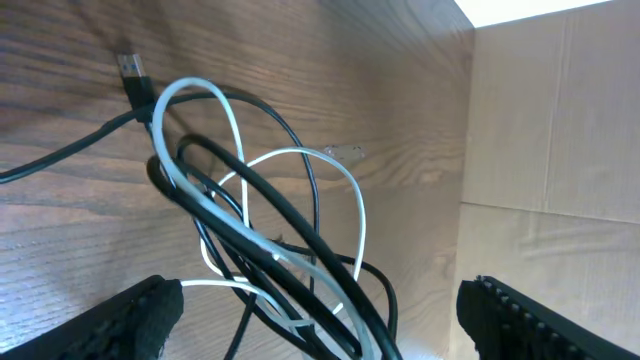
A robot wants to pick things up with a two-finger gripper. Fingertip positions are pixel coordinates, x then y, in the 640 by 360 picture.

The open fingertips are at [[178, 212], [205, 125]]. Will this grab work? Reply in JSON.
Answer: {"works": false, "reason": "slips"}

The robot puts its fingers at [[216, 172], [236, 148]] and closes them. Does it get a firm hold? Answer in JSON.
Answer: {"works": true}

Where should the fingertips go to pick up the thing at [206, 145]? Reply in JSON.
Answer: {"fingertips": [[221, 187], [246, 154]]}

